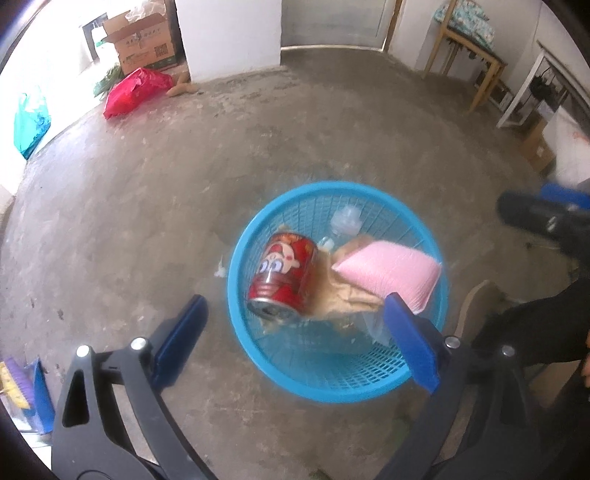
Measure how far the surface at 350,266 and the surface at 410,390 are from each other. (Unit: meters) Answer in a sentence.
Measured point to point, the surface at 350,266 and the surface at 410,390 are 0.356 m apart.
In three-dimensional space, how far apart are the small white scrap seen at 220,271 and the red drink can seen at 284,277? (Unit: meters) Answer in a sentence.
The distance separating the small white scrap seen at 220,271 and the red drink can seen at 284,277 is roughly 0.260 m.
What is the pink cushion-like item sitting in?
A blue plastic basket
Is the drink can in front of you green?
No, the can is red.
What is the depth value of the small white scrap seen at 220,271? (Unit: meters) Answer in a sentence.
The scene depth at the small white scrap seen at 220,271 is 0.431 m.
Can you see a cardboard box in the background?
Yes, near the white wall.
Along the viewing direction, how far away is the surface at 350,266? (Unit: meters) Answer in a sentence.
Looking through the camera, the surface at 350,266 is about 0.232 m away.
